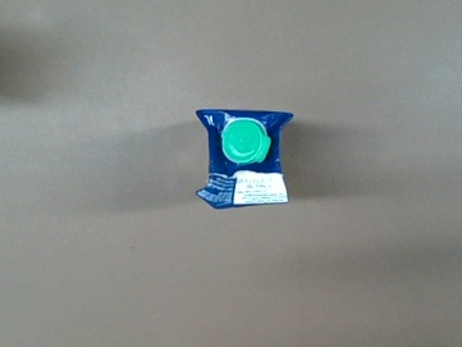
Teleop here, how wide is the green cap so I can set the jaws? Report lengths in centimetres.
Around 3.4 centimetres

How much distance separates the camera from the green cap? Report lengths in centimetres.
Around 34.6 centimetres

